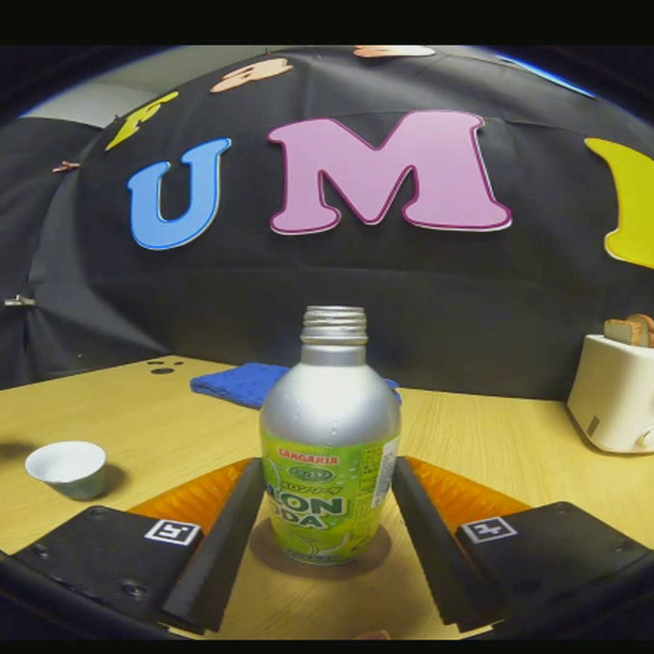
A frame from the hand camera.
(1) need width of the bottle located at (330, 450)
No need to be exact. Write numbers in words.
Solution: Six centimetres
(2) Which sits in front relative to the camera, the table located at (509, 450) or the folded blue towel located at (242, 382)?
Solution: The table
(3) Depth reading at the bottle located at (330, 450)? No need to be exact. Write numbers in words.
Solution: Eleven centimetres
